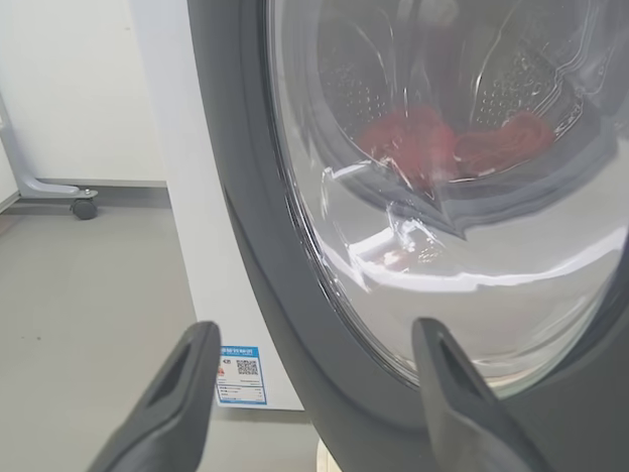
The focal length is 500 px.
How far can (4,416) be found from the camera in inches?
25.16

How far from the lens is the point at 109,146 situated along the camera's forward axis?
106.3 cm

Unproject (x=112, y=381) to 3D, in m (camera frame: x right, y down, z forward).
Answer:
(-0.285, 0.207, 0.689)

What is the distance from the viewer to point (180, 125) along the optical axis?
430 mm

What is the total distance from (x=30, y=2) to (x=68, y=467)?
32.69 inches

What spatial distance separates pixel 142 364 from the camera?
0.72m

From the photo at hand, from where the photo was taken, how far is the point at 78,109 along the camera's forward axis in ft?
3.36

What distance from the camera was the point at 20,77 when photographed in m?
1.00

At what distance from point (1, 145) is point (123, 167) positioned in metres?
0.28

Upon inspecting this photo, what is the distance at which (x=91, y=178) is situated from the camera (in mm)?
1111

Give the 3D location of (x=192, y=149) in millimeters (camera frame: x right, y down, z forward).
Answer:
(-109, -75, 441)

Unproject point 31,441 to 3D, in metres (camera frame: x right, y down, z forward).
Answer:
(-0.354, 0.258, 0.603)

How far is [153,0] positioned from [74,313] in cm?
61.5

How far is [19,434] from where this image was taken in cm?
61.2

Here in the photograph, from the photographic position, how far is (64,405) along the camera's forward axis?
2.137 feet

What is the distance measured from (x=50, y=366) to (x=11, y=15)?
68.2cm
